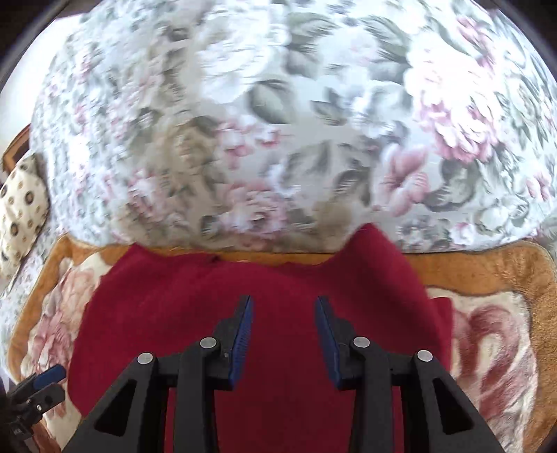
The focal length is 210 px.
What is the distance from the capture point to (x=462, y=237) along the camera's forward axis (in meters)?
0.173

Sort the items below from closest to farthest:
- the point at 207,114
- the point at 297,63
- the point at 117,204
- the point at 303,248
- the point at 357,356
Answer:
the point at 357,356 → the point at 297,63 → the point at 207,114 → the point at 303,248 → the point at 117,204

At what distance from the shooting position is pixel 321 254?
236 millimetres

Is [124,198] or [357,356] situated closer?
[357,356]

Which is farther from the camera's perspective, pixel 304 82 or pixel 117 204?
pixel 117 204

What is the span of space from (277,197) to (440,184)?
0.162 m

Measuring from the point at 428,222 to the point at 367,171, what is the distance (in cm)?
8.4

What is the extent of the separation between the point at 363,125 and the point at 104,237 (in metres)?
0.476

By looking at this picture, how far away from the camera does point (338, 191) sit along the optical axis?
188mm

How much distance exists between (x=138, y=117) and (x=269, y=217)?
0.739 feet

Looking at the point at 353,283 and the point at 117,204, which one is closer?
the point at 353,283

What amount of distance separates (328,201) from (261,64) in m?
0.153

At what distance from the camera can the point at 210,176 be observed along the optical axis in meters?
0.209

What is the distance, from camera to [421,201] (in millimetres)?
168

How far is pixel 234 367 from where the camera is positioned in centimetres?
6.8

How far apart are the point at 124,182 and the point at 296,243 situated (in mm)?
262

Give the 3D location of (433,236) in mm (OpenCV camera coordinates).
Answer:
(162, -11, 186)

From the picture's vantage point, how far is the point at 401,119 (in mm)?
141

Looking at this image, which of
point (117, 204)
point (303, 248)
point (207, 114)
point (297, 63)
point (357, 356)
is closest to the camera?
point (357, 356)

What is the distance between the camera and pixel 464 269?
169 millimetres

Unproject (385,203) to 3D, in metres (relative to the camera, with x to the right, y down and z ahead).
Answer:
(0.099, -0.041, 0.181)

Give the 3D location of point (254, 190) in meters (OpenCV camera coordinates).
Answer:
(-0.026, -0.056, 0.208)

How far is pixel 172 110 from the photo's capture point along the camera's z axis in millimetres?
185
